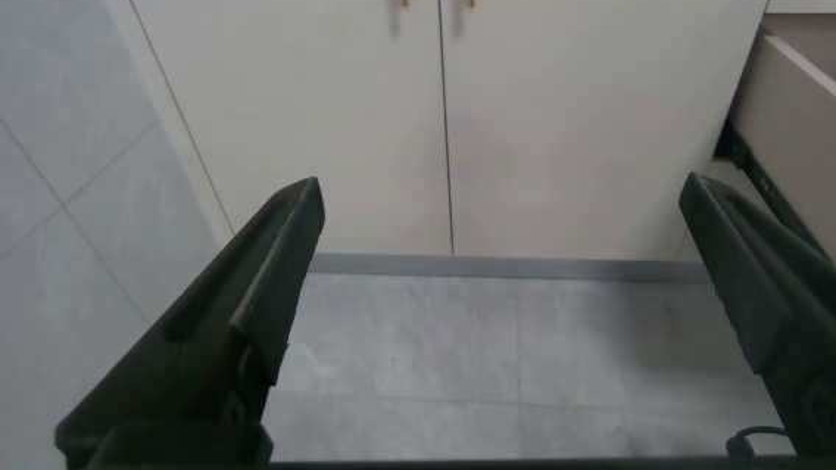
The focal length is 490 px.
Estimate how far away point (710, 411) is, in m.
0.777
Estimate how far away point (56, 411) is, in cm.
53.0
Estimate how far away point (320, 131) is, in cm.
70.3
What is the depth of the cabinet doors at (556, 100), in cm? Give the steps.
Real size ≈ 38.7 cm
Edge pixels: (446, 100), (729, 100)
Apparent size = 729 - 446 = 283 px
Depth = focal length × real size / apparent size = 490 × 38.7 / 283 = 67.0 cm
